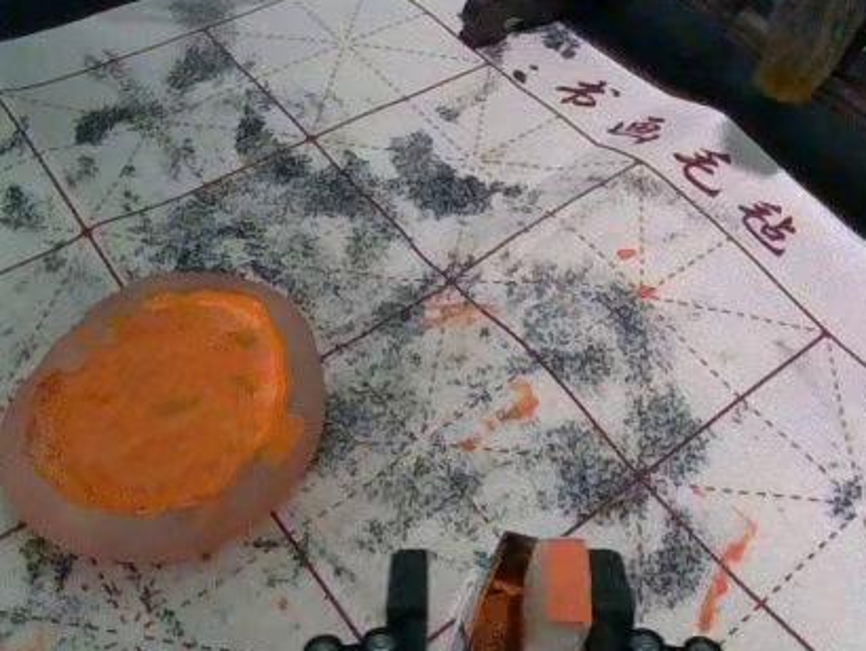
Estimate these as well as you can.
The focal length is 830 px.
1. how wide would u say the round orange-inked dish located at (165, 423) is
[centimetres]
9.5 centimetres
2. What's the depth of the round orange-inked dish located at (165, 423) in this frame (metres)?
0.250 metres
